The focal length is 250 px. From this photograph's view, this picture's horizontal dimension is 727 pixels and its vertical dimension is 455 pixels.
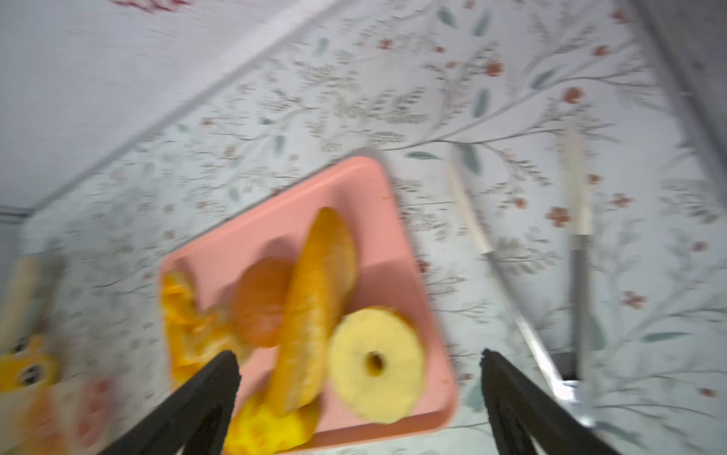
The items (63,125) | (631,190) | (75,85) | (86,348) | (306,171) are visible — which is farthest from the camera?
(86,348)

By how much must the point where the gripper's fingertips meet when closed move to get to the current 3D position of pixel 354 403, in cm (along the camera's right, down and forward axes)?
(-0.5, 10.6, 13.8)

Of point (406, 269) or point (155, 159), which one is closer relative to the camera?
point (406, 269)

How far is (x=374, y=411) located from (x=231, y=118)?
0.417m

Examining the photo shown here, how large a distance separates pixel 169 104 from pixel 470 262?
54.7 cm

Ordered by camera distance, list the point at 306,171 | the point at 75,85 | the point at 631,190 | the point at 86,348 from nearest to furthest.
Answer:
1. the point at 631,190
2. the point at 306,171
3. the point at 75,85
4. the point at 86,348

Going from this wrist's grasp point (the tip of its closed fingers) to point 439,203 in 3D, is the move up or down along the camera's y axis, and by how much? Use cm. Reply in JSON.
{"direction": "up", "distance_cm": 6.9}

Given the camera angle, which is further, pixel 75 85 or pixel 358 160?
pixel 75 85

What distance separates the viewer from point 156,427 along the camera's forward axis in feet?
0.201

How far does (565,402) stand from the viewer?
0.213m

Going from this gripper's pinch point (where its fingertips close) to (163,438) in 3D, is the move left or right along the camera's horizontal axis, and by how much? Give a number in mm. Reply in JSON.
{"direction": "left", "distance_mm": 46}

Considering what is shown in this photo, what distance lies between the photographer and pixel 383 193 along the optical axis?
0.288 metres

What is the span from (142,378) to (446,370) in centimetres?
48.2

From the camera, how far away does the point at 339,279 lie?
25.2cm

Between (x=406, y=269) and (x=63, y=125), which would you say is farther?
(x=63, y=125)

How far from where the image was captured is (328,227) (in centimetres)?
25.9

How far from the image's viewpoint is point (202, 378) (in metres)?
0.077

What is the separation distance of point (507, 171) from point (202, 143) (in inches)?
17.63

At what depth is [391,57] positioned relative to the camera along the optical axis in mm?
308

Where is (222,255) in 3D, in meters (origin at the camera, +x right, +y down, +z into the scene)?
(-0.205, 0.047, 0.372)

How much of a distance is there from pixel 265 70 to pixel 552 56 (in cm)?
36.4

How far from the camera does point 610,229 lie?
21.4 cm

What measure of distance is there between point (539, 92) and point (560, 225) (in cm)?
12.1

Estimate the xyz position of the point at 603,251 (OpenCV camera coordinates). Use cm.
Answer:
(20.5, 2.4, 21.4)

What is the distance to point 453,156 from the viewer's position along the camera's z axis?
10.55 inches

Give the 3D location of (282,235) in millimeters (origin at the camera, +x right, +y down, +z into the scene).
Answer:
(-104, 17, 335)

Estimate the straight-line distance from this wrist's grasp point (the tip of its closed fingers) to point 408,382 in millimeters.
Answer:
152
